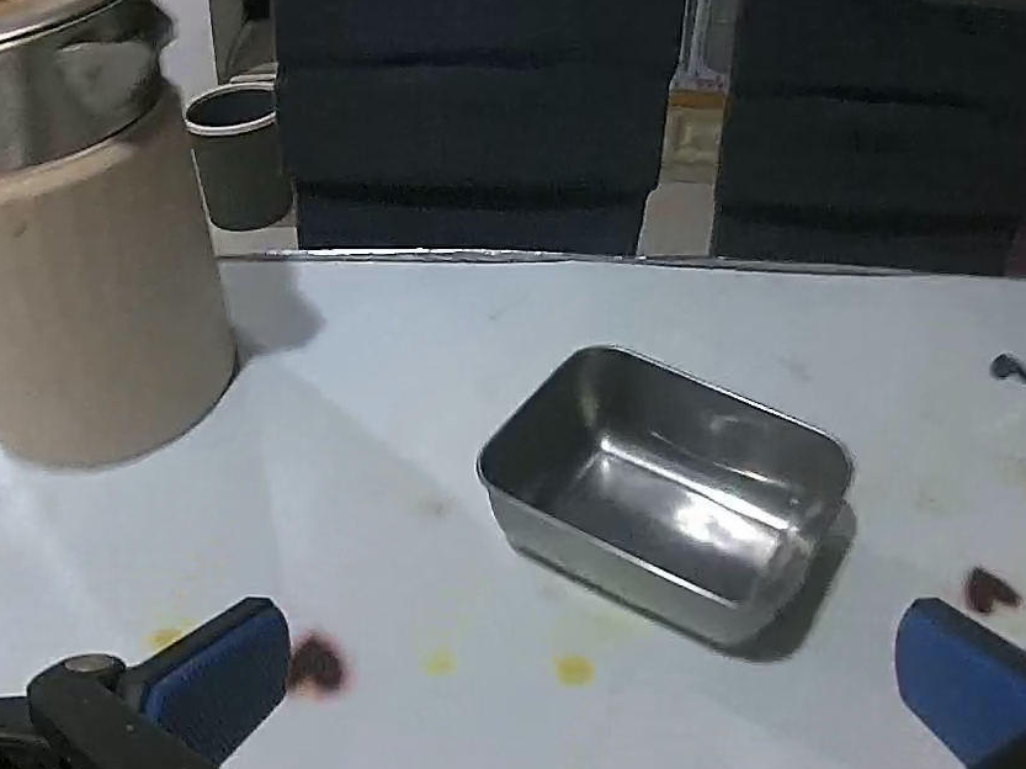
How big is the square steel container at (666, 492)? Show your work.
Real size ≈ 13.1 cm
Opposite edges: (509, 419), (810, 558)
Apparent size = sqrt((810 - 509)^2 + (558 - 419)^2) = 332 px
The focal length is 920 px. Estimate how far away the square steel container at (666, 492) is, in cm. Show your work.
Depth = focal length * real size / apparent size = 920 * 13.1 / 332 = 36.3 cm
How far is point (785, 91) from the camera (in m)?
0.81
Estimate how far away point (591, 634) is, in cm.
34.3
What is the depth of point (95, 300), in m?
0.34
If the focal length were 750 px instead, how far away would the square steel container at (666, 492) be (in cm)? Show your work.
Depth = focal length * real size / apparent size = 750 * 13.1 / 332 = 29.6 cm
